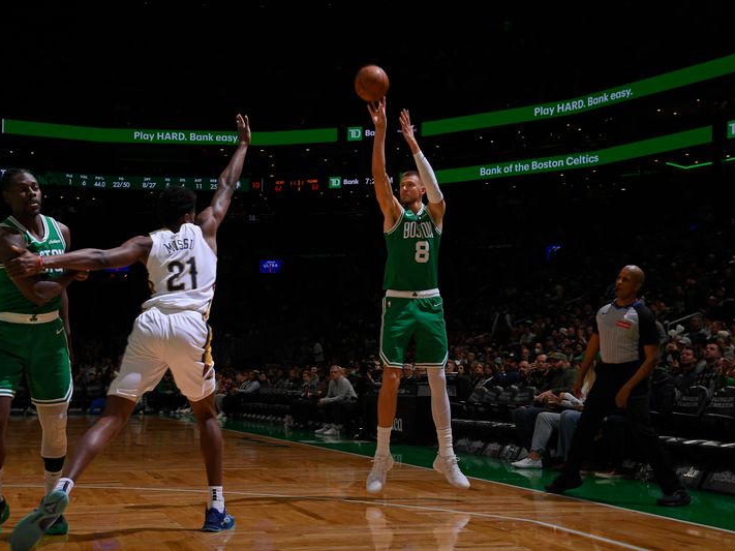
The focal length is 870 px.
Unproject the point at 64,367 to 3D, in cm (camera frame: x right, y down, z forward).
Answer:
(-160, 49, 464)

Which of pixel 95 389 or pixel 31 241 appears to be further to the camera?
pixel 95 389

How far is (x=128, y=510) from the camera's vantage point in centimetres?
532

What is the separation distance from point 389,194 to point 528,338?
11563mm

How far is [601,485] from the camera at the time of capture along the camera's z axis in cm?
738

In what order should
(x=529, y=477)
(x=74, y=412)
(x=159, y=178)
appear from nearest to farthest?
(x=529, y=477), (x=74, y=412), (x=159, y=178)

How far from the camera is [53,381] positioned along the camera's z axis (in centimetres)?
457

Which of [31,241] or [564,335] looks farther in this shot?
[564,335]

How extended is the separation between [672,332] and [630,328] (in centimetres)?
682

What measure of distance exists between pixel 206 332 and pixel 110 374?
18613 millimetres

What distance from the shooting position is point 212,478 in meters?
4.68

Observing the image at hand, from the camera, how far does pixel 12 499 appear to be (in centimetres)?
580

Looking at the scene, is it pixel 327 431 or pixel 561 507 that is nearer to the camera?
pixel 561 507

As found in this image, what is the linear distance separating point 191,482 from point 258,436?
617 cm

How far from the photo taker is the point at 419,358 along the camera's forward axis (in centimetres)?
618

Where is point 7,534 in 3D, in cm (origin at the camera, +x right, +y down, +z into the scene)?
(-182, 131, 442)

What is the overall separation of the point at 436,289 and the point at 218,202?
2.00 m

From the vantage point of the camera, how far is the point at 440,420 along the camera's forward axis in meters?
6.25

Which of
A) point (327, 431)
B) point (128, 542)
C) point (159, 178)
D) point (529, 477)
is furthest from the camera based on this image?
point (159, 178)

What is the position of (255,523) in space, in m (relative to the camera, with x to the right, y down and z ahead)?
(-0.62, 1.37, 4.84)

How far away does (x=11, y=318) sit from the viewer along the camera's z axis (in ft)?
14.8

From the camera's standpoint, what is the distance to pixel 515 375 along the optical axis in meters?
11.6

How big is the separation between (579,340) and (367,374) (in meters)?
3.51
